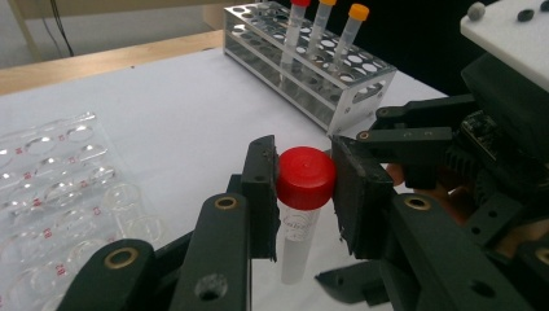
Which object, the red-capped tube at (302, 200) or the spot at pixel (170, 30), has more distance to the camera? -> the spot at pixel (170, 30)
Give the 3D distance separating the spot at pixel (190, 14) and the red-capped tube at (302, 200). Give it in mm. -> 2586 mm
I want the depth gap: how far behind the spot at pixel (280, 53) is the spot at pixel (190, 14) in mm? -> 1907 mm
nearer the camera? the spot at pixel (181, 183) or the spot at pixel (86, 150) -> the spot at pixel (86, 150)
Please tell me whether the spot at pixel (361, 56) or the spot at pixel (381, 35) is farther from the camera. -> the spot at pixel (381, 35)
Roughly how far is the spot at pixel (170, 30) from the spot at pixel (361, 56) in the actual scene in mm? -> 2035 mm
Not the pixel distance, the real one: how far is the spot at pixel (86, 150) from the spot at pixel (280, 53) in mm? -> 275 mm
